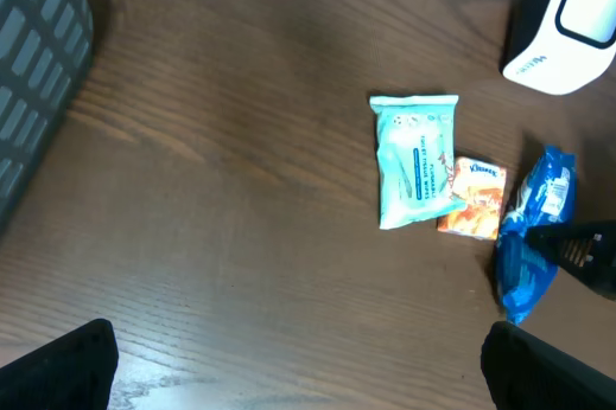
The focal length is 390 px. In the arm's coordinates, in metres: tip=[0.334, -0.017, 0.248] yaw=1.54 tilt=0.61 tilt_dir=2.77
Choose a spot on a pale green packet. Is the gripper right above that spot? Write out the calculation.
Pale green packet: at (414, 123)
Going straight down, the gripper lands at: (229, 275)
Error right in the picture ≈ 0.169 m
Error up in the picture ≈ 0.144 m
Picture right, in the arm's axes = (cos(yaw), sin(yaw)) = (cos(1.54), sin(1.54)) = (0.031, 1.000)
Picture up, in the arm's axes = (-sin(yaw), cos(yaw)) = (-1.000, 0.031)
Move = error right × picture right + error up × picture up = 0.169 × (0.031, 1.000) + 0.144 × (-1.000, 0.031) = (-0.139, 0.173) m
Goal = tip + move = (0.334, -0.017) + (-0.139, 0.173) = (0.195, 0.156) m
Length of the move = √((-0.139)² + 0.173²) = 0.222 m
Lined up (within 0.02 m)? 0.222 ≥ 0.02, so no
